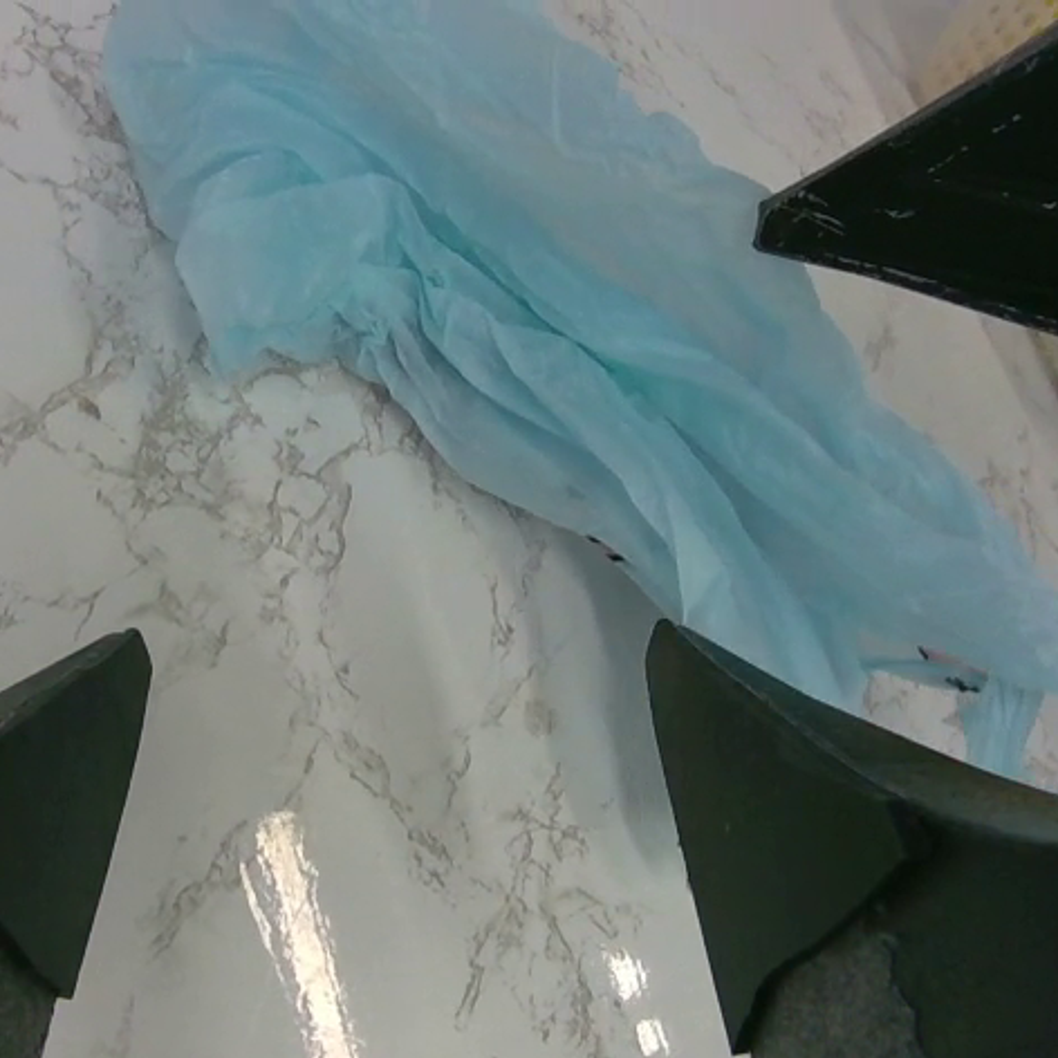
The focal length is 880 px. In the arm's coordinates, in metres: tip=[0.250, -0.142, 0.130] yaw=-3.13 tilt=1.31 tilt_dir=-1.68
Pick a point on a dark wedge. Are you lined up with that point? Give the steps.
Dark wedge: at (973, 169)
Going straight down, the gripper lands at: (225, 761)
Gap right in the image ≈ 0.120 m
Gap up in the image ≈ 0.111 m
Image right, in the arm's axes = (cos(yaw), sin(yaw)) = (cos(-3.13), sin(-3.13)) = (-1.000, -0.012)
Image up, in the arm's axes = (-sin(yaw), cos(yaw)) = (0.012, -1.000)
Move = gap right · image right + gap up · image up = 0.120 · (-1.000, -0.012) + 0.111 · (0.012, -1.000) = (-0.119, -0.112) m
New position = tip + move = (0.250, -0.142) + (-0.119, -0.112) = (0.131, -0.254) m
Distance to move = √((-0.119)² + (-0.112)²) = 0.163 m
Lined up (within 0.02 m)? 0.163 ≥ 0.02, so no
